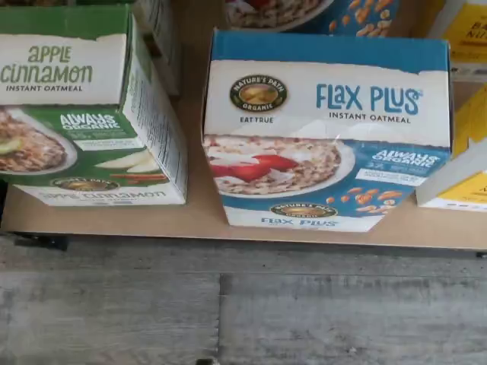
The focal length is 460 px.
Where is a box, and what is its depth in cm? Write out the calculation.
Position in the image: (327, 128)
Edges: (204, 127), (448, 138)
Size in pixels = √((448 - 204)² + (138 - 127)²) = 244 px
Real size ≈ 12.1 cm
Distance = focal length × real size / size in pixels = 460 × 12.1 / 244 = 22.8 cm
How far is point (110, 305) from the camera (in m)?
0.491
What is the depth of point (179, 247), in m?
0.501
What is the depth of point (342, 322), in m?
0.476
